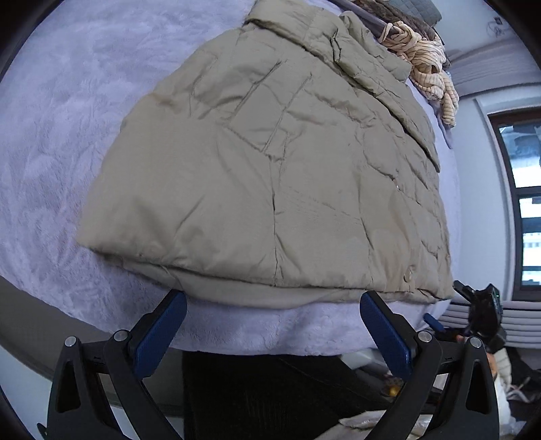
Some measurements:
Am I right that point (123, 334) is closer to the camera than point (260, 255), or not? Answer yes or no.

yes

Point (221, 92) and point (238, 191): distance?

0.098 metres

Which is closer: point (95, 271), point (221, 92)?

point (95, 271)

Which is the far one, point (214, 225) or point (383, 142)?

point (383, 142)

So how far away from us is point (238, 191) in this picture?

0.121 metres

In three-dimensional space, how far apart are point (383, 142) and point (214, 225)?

0.261 metres

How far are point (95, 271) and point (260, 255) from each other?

0.108 metres

